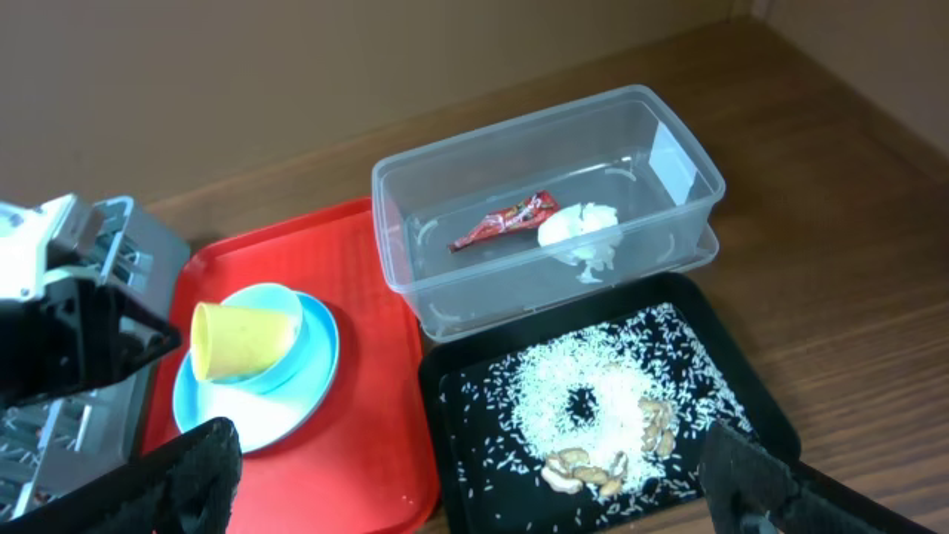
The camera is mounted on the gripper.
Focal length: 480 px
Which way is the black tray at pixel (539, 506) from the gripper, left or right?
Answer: right
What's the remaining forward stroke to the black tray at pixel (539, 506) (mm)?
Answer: 203
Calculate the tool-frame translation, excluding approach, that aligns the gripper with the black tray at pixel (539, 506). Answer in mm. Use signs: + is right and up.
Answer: (55, -269)
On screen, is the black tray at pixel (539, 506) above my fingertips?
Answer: no
